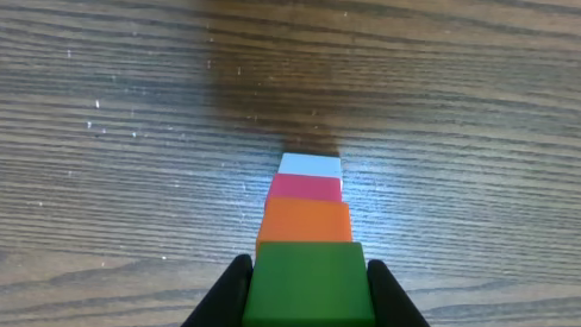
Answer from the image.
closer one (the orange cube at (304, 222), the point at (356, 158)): orange cube at (304, 222)
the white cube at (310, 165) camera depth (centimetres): 16
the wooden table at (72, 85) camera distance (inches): 7
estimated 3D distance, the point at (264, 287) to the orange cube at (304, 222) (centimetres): 3
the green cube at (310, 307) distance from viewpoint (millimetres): 76
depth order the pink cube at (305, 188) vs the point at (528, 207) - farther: point at (528, 207)
